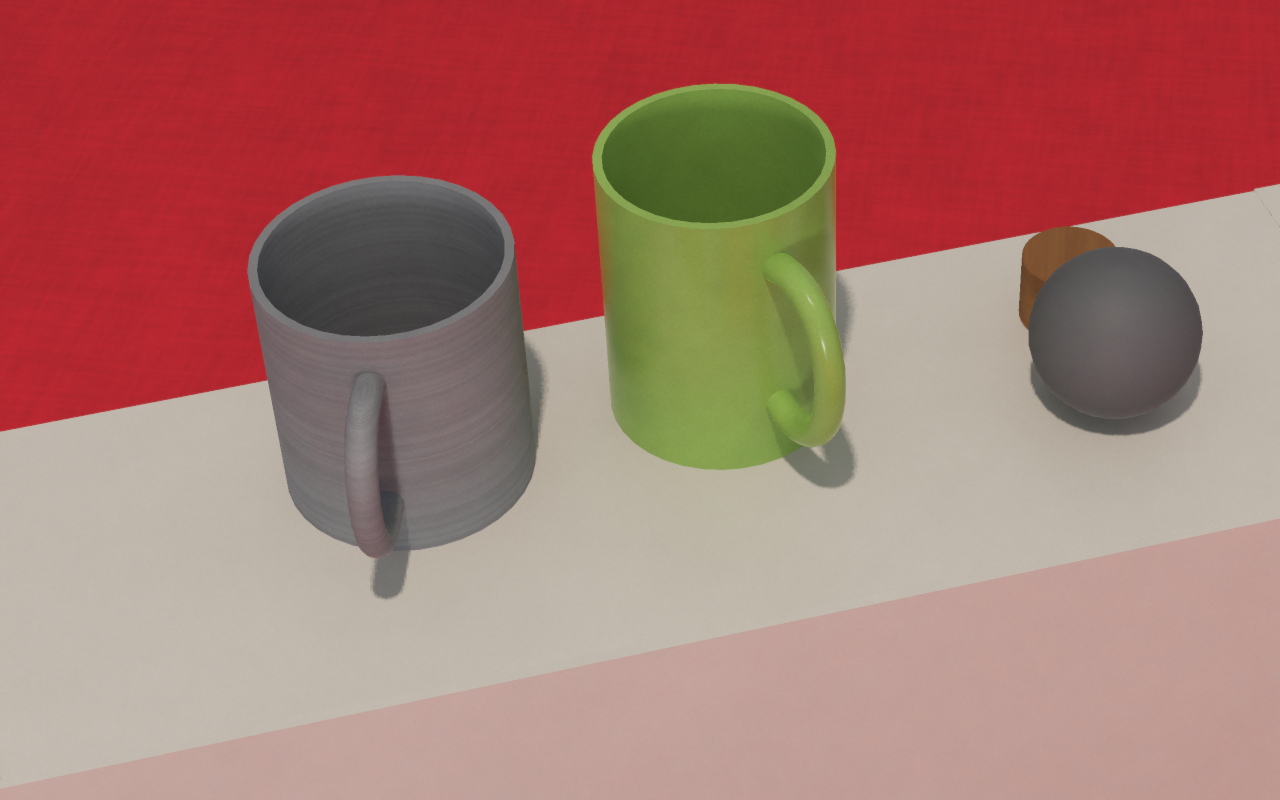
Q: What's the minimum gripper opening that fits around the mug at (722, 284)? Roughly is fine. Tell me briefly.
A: About 8cm, judging by the image.
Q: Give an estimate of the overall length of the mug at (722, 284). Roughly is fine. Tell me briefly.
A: 13cm end to end.
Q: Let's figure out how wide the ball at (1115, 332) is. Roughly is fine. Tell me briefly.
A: It measures about 6cm.
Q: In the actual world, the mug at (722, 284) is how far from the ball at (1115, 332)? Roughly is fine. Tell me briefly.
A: About 13cm apart.
